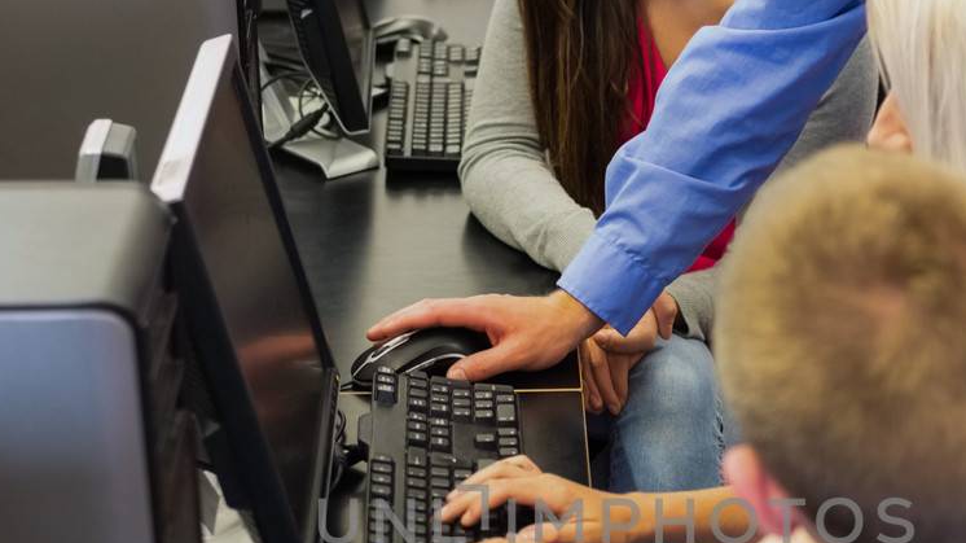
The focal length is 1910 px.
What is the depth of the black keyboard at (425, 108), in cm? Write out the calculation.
Edge pixels: (438, 38), (411, 177)
Real span ≈ 17.4 cm
Apparent span = √((438 − 411)² + (177 − 38)²) = 142 px
Depth = focal length × real span / apparent span = 1910 × 17.4 / 142 = 234.0 cm
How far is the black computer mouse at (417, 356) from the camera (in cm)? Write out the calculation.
Edge pixels: (349, 369), (484, 344)
Real span ≈ 12.6 cm
Apparent span = √((484 − 349)² + (369 − 344)²) = 137 px
Depth = focal length × real span / apparent span = 1910 × 12.6 / 137 = 175.7 cm
